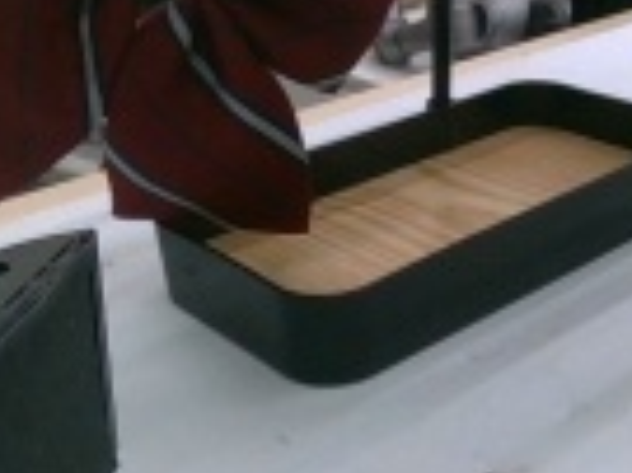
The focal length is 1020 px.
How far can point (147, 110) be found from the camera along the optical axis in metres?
0.296

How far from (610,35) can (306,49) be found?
388 mm

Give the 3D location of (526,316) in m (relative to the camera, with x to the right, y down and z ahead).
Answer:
(0.068, 0.026, 0.322)

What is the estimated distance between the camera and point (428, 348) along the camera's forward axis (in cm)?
30.9

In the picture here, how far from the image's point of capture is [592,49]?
59.8cm

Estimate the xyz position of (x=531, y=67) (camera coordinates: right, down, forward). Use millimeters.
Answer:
(124, -96, 573)

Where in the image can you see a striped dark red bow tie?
(105, 67)

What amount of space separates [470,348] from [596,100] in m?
0.162

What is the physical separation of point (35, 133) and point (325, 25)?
0.287 ft

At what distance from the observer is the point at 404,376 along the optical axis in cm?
29.6

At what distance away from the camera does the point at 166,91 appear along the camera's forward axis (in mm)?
294

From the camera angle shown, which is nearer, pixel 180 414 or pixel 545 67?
pixel 180 414

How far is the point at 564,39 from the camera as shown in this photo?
2.023ft

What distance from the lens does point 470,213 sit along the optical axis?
37.3 centimetres

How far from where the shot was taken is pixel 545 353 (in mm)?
301

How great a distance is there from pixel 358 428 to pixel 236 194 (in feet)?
0.278
